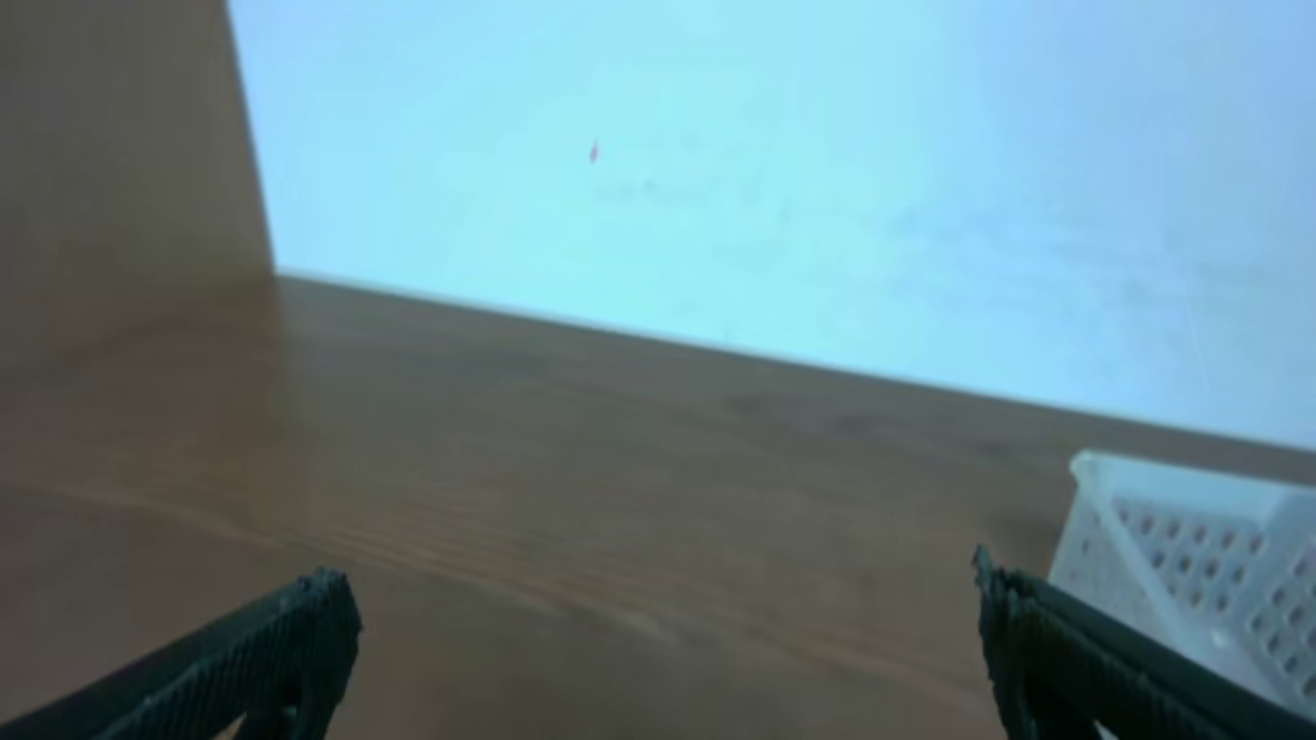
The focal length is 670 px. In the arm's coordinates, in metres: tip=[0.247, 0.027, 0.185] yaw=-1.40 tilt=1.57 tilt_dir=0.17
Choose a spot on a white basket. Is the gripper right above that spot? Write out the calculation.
White basket: at (1185, 553)
Going straight down, the gripper lands: below the image
Offset right in the image ~ 0.299 m
Offset up in the image ~ 0.207 m
Image right, in the arm's axes = (cos(yaw), sin(yaw)) = (cos(-1.40), sin(-1.40)) = (0.170, -0.985)
Image up, in the arm's axes = (-sin(yaw), cos(yaw)) = (0.985, 0.170)
Move = offset right * image right + offset up * image up = 0.299 * (0.170, -0.985) + 0.207 * (0.985, 0.170) = (0.255, -0.259) m
New position = tip + move = (0.247, 0.027) + (0.255, -0.259) = (0.502, -0.232) m
Distance to move = sqrt(0.255**2 + (-0.259)**2) = 0.363 m
Lined up (within 0.02 m)? 0.363 >= 0.02, so no
